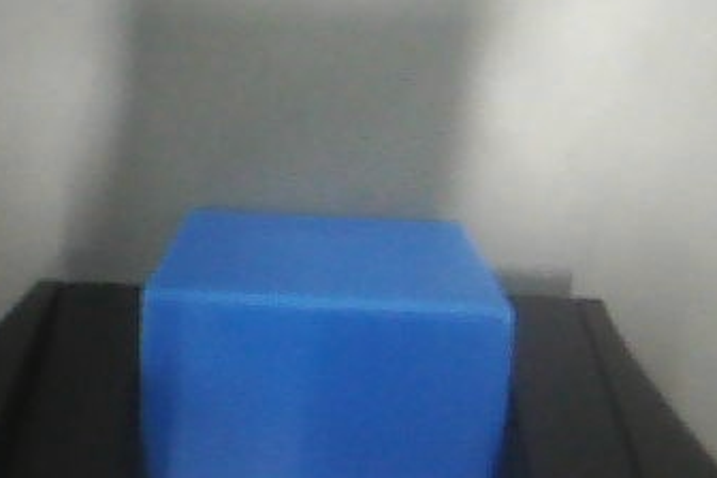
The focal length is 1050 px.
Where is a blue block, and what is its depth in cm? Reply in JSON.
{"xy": [325, 357], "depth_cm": 10.4}
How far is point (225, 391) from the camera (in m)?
0.10
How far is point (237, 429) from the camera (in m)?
0.10
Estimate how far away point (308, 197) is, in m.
0.14
